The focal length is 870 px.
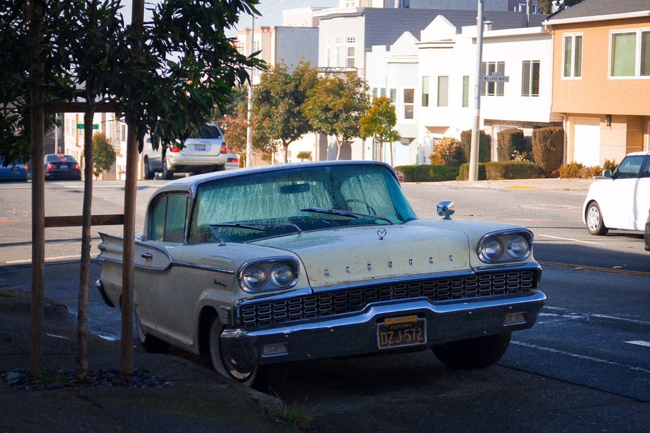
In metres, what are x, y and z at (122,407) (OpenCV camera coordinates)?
(-1.20, 1.14, 5.18)

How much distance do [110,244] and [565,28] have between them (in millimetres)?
34851

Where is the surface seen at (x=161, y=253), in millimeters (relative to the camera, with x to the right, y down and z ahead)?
(-1269, 284, 6766)

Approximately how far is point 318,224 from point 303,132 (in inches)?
2147

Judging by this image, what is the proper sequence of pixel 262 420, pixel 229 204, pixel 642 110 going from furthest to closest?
1. pixel 642 110
2. pixel 229 204
3. pixel 262 420

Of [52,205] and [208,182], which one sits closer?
[208,182]

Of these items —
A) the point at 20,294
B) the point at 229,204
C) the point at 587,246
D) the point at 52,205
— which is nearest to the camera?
the point at 229,204

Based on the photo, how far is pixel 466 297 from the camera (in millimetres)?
6020

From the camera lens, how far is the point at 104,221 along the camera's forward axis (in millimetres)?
6344

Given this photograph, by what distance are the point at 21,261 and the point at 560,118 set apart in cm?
3109

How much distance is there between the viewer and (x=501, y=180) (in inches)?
1407

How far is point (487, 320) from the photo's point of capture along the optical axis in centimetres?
596

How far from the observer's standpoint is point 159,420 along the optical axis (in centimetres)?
497

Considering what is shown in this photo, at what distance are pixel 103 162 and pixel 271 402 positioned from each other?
69.7 m

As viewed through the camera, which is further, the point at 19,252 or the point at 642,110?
the point at 642,110

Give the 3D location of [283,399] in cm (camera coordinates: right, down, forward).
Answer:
(-29, 129, 612)

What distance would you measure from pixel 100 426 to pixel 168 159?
23942 millimetres

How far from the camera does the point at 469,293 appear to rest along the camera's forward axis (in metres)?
6.04

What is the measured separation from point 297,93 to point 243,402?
181 ft

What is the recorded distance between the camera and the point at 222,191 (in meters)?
6.69

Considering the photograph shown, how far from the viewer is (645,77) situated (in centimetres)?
3503

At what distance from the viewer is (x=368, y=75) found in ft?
201

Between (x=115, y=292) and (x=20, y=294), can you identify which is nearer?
(x=115, y=292)
